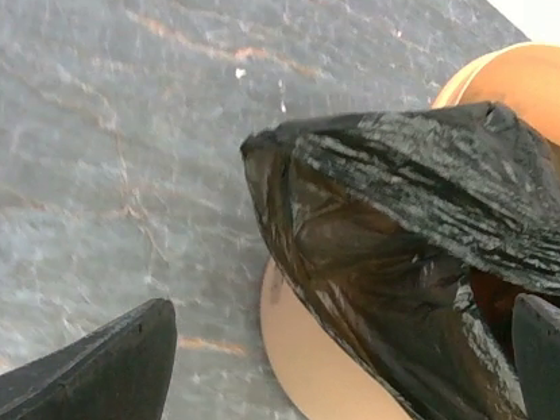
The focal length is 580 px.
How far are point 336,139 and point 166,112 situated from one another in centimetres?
29.1

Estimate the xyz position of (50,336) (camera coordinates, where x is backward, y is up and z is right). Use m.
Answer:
(-0.392, -0.083, -0.147)

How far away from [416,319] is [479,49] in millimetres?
529

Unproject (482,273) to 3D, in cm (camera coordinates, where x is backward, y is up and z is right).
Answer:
(-22.0, -2.5, 7.9)

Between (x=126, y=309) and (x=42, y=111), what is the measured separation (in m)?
0.15

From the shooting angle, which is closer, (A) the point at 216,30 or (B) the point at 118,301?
(B) the point at 118,301

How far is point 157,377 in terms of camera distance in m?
0.14

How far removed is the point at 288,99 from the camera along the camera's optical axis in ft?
1.75

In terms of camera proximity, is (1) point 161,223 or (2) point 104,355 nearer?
(2) point 104,355

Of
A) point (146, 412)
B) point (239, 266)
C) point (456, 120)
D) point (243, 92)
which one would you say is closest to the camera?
point (146, 412)

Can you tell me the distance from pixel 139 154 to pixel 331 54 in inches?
8.75

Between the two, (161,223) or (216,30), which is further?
(216,30)

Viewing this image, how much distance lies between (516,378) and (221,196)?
0.30m

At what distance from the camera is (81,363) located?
0.335ft

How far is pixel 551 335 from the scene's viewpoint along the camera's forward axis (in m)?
0.11

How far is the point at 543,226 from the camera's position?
8.67 inches

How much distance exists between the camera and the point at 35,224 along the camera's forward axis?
411 millimetres

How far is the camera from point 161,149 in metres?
0.47

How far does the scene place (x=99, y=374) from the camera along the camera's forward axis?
4.16 inches

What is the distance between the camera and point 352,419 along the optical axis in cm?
37.3

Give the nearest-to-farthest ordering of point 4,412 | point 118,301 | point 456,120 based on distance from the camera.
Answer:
point 4,412
point 456,120
point 118,301

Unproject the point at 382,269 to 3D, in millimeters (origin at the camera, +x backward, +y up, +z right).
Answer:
(-235, -24, 42)

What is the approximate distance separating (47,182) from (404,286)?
0.939 feet
